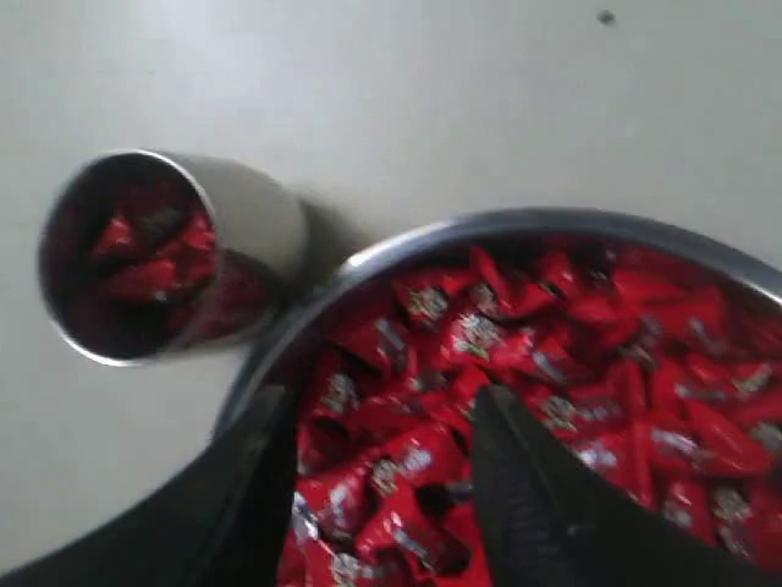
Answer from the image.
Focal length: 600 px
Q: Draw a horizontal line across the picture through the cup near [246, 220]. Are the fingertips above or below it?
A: Below.
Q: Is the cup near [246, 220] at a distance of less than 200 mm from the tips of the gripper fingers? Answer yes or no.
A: Yes.
